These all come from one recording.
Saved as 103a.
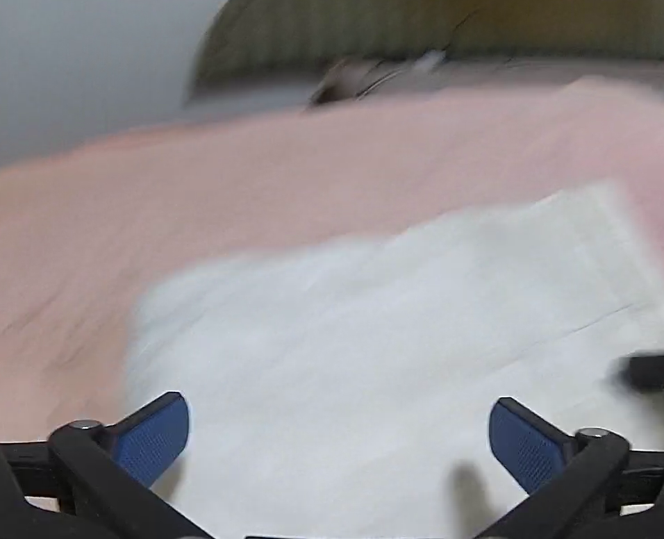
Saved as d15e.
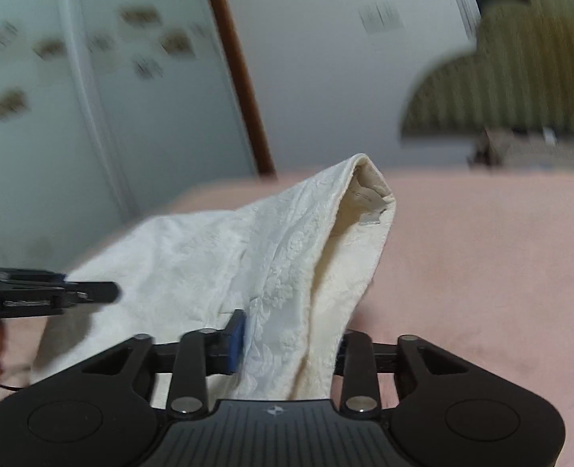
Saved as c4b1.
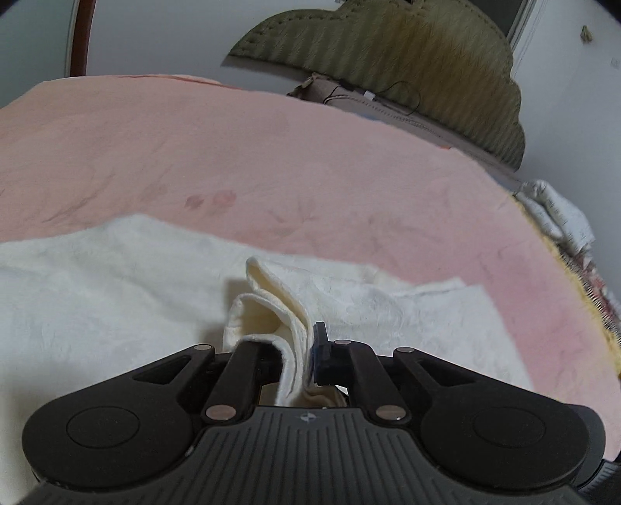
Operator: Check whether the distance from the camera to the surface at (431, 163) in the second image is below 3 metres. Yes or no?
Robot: yes
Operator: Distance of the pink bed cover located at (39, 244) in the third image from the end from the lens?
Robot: I'd say 0.384 metres.
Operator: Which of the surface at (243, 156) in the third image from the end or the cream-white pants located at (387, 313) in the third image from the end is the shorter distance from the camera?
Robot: The cream-white pants located at (387, 313) in the third image from the end is nearer.
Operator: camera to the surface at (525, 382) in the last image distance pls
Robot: It's 0.215 metres away.
